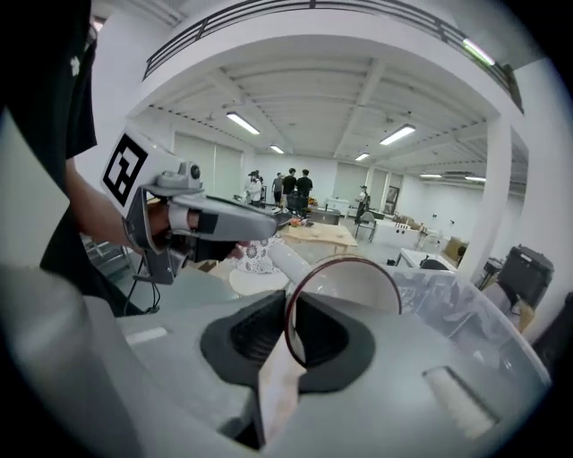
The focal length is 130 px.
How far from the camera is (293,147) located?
193.30 inches

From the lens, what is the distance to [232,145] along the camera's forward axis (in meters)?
4.217

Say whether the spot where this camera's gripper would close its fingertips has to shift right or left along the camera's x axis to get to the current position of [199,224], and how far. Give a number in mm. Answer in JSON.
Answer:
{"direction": "left", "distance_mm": 75}

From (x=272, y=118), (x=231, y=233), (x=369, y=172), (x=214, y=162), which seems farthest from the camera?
(x=369, y=172)

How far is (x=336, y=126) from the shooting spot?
269.5 cm

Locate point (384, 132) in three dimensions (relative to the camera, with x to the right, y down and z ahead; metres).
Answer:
(2.168, -2.120, 2.379)

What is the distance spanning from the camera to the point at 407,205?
4773mm

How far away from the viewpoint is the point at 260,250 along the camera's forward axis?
3.323 feet

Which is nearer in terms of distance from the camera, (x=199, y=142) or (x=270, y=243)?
(x=270, y=243)

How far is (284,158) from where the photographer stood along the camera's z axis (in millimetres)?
5156

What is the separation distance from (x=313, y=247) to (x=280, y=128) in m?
3.282

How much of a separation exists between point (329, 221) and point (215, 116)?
3.951 meters

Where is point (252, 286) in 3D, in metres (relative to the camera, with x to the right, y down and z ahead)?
(-0.241, 0.392, 0.791)

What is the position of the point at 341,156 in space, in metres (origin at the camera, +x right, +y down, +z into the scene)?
(1.998, -2.647, 4.771)

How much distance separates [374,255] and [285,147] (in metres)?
4.702

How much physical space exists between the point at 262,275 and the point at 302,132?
3.926 m

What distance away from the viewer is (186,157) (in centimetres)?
284.6

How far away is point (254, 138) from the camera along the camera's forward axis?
4.185 meters

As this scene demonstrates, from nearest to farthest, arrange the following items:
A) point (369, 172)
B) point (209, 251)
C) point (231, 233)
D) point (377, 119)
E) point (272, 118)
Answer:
point (231, 233) → point (209, 251) → point (377, 119) → point (272, 118) → point (369, 172)

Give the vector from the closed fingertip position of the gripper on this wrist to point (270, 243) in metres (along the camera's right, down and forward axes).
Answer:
(-0.146, 0.097, 0.943)

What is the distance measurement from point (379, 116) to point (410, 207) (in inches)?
189.77

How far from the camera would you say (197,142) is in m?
3.019

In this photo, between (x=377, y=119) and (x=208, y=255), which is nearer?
(x=208, y=255)

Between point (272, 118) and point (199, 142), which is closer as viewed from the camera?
point (272, 118)

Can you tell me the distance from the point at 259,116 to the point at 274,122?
0.566 m

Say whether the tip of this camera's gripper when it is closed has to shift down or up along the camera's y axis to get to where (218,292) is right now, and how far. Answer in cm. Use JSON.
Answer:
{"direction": "down", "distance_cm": 64.9}

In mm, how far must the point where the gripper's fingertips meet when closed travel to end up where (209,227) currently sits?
83
